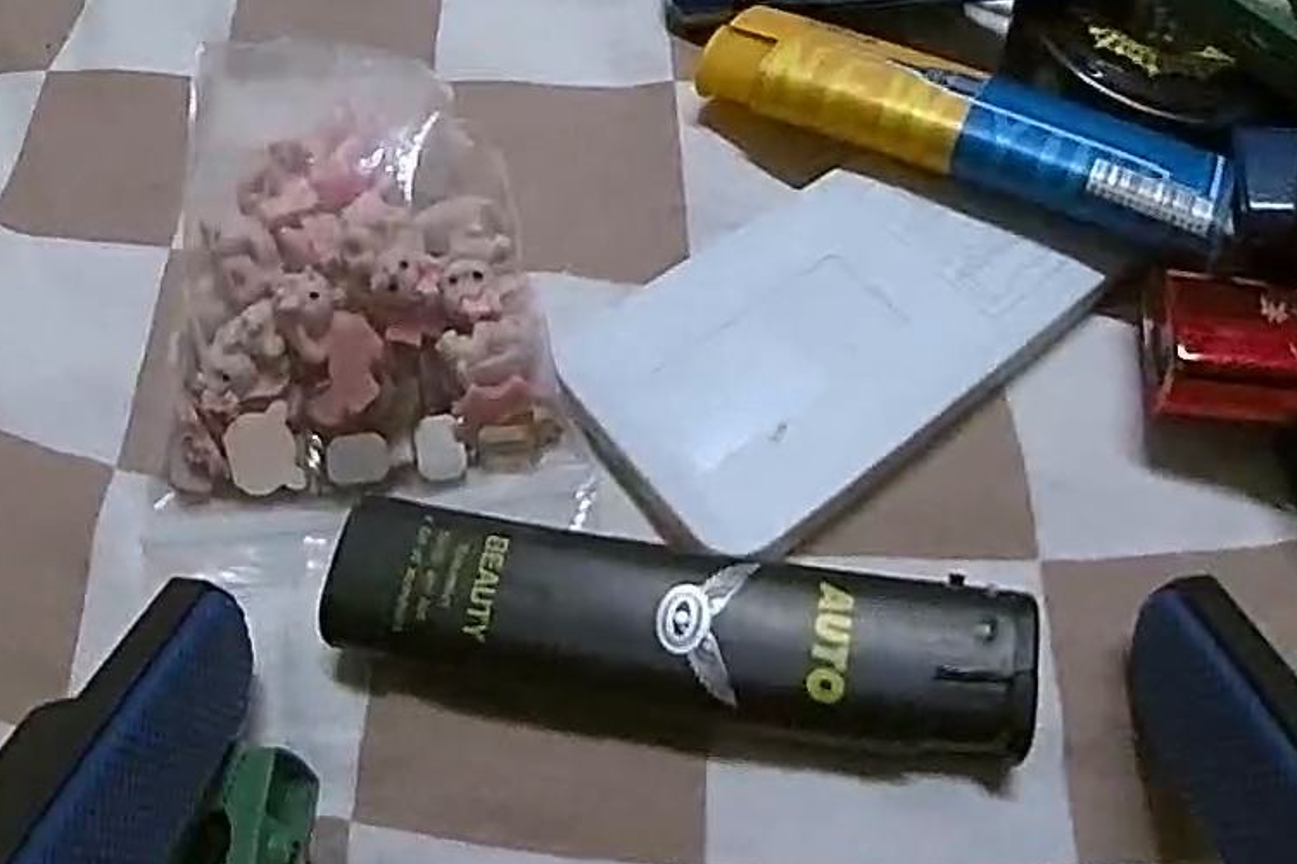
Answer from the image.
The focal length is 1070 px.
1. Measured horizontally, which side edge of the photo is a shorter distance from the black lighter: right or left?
right
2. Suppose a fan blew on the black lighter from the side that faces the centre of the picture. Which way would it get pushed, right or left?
right
